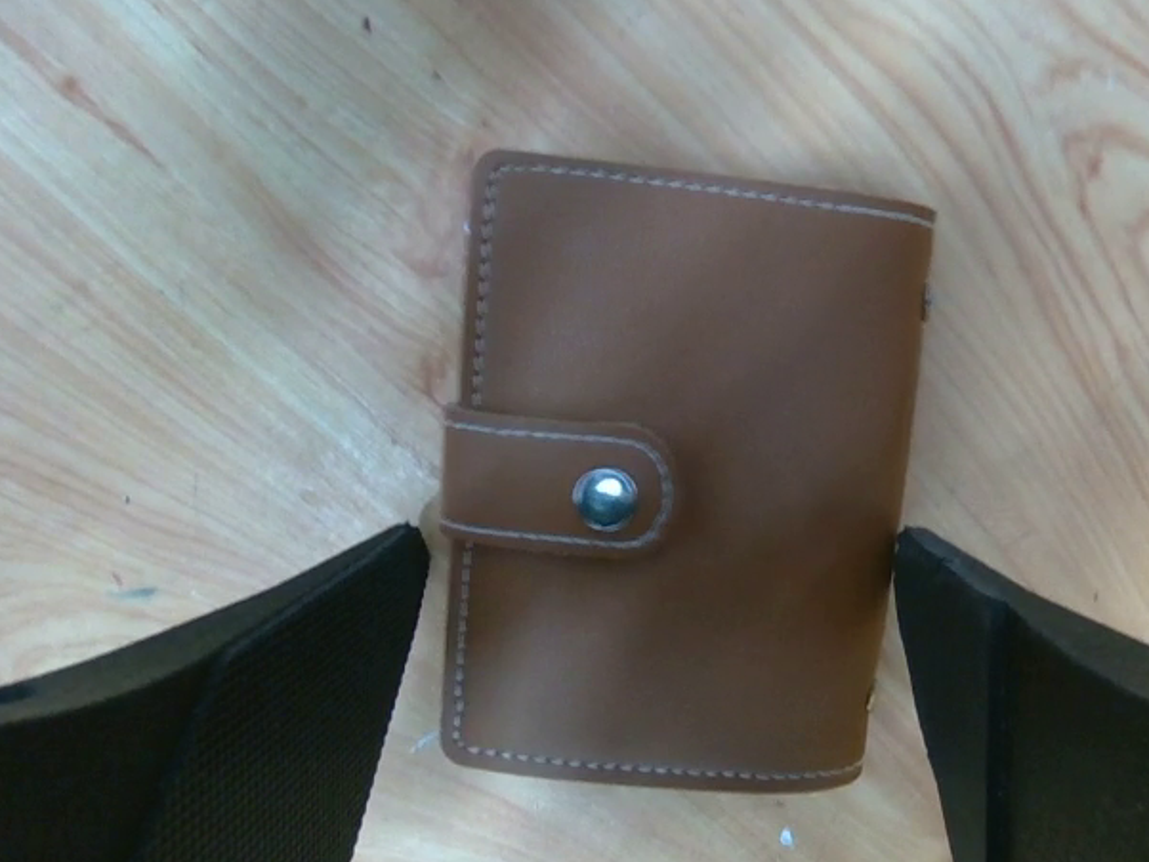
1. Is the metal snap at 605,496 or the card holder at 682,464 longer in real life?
card holder
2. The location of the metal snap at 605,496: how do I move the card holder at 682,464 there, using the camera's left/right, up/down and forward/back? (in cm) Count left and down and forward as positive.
(1.2, 0.5, -0.4)
